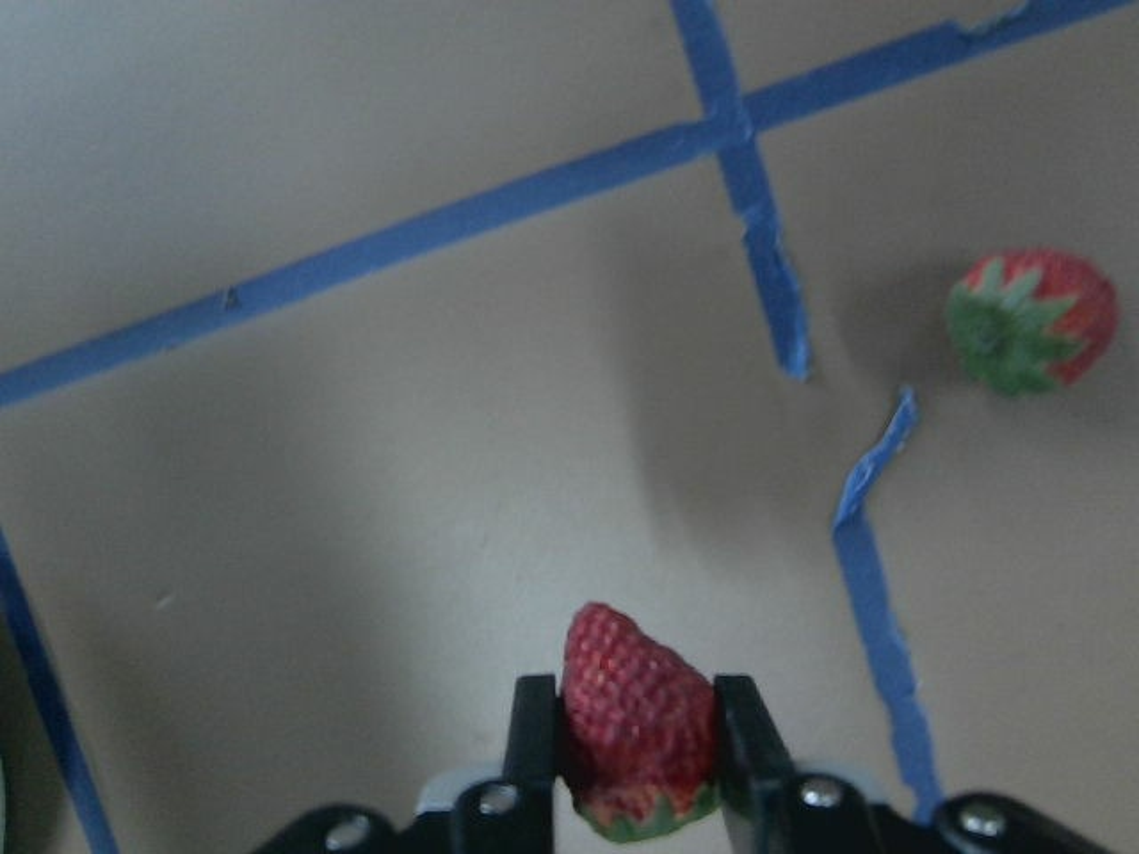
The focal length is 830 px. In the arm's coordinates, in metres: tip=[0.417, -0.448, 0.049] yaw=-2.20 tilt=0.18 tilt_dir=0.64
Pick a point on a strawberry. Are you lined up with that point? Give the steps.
Strawberry: pixel (636, 714)
Going straight down, the gripper lands at: (635, 727)
Error right in the picture ≈ 0.004 m
Error up in the picture ≈ 0.010 m
Picture right, in the arm's axes = (cos(yaw), sin(yaw)) = (cos(-2.20), sin(-2.20)) = (-0.589, -0.808)
Picture up, in the arm's axes = (-sin(yaw), cos(yaw)) = (0.808, -0.589)
Move = error right * picture right + error up * picture up = 0.004 * (-0.589, -0.808) + 0.010 * (0.808, -0.589) = (0.006, -0.009) m
Goal = tip + move = (0.417, -0.448) + (0.006, -0.009) = (0.423, -0.457) m
Length of the move = sqrt(0.006^2 + (-0.009)^2) = 0.011 m
Lined up (within 0.02 m)? 0.011 < 0.02, so yes
